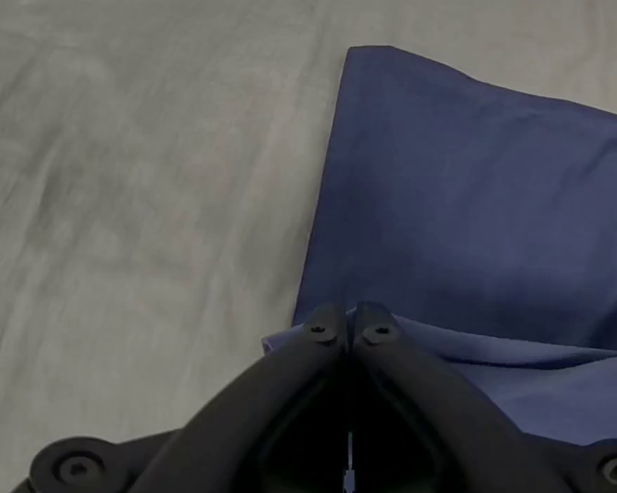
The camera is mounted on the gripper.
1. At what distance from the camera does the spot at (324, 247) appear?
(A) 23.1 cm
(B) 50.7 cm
A
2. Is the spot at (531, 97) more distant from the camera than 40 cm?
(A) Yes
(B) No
B
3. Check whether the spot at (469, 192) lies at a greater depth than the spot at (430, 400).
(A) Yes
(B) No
A
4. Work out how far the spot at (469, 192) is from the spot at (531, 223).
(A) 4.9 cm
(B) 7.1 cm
A
